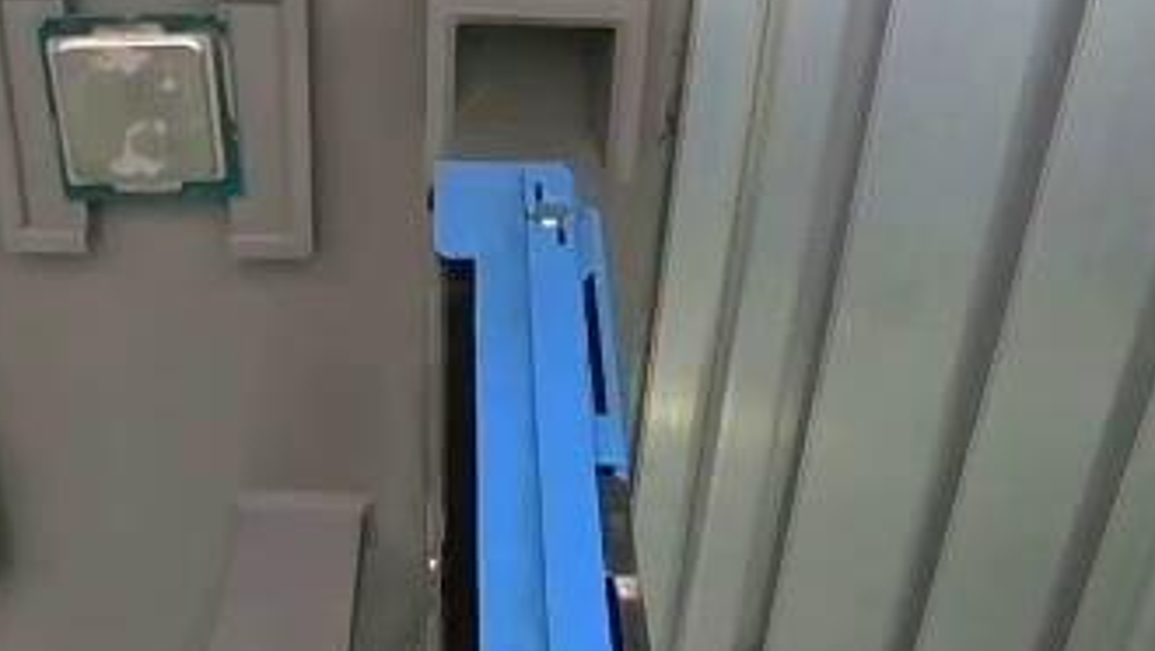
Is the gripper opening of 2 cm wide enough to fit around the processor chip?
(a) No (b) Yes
(a) No
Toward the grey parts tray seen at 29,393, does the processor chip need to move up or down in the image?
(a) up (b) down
(b) down
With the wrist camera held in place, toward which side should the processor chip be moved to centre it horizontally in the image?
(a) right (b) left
(a) right
